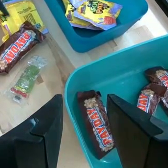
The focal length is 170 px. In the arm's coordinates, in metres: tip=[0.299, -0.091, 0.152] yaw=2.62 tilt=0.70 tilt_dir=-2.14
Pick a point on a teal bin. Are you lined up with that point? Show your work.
Teal bin: pixel (126, 94)
Spot straight below the gripper: (76, 121)
Gap right in the picture ≈ 0.083 m
Gap up in the picture ≈ 0.043 m
Picture right, in the arm's axes = (cos(yaw), sin(yaw)) = (cos(2.62), sin(2.62)) = (-0.867, 0.498)
Picture up, in the arm's axes = (-sin(yaw), cos(yaw)) = (-0.498, -0.867)
Move = gap right × picture right + gap up × picture up = 0.083 × (-0.867, 0.498) + 0.043 × (-0.498, -0.867) = (-0.093, 0.004) m
Target = tip + move = (0.299, -0.091) + (-0.093, 0.004) = (0.206, -0.087) m
Length of the move = √((-0.093)² + 0.004²) = 0.093 m
Lined up (within 0.02 m)? 0.093 ≥ 0.02, so no
